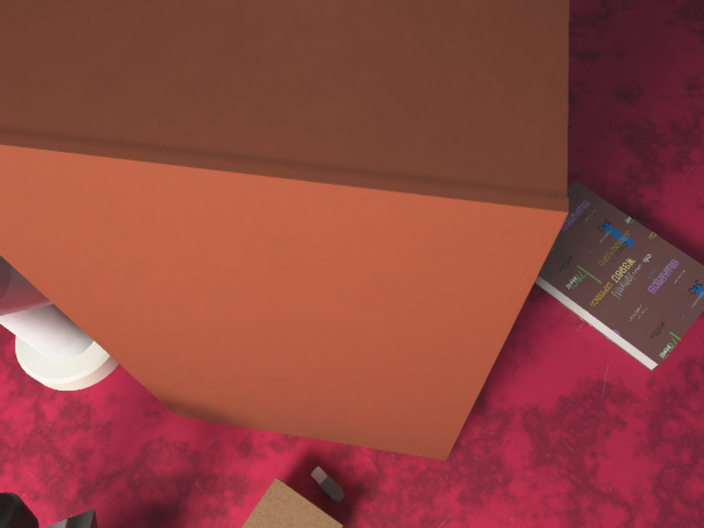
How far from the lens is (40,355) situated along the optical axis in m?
0.696

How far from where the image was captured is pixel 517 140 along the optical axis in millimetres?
255

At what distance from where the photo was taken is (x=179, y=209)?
28.6cm

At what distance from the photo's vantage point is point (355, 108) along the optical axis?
0.266 meters

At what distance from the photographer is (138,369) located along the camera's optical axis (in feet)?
1.789

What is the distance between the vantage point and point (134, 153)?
0.258 meters

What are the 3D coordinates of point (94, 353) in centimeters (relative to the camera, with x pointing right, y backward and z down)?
(-28.7, -69.5, 10.0)

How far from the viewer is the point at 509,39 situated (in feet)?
0.927

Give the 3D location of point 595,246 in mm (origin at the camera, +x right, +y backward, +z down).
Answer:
(293, -750, -21)

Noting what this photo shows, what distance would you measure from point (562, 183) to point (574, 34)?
2.678 feet

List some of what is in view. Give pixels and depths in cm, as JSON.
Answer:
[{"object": "plug", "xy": [328, 485], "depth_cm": 64.1}]

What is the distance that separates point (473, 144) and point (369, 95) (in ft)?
0.167

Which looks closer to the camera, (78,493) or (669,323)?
(78,493)

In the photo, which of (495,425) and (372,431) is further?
(495,425)

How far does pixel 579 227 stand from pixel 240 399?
0.457m

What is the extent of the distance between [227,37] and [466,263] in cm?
15.2

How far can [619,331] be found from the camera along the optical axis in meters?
0.698

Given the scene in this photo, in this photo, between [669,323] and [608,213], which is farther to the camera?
[608,213]
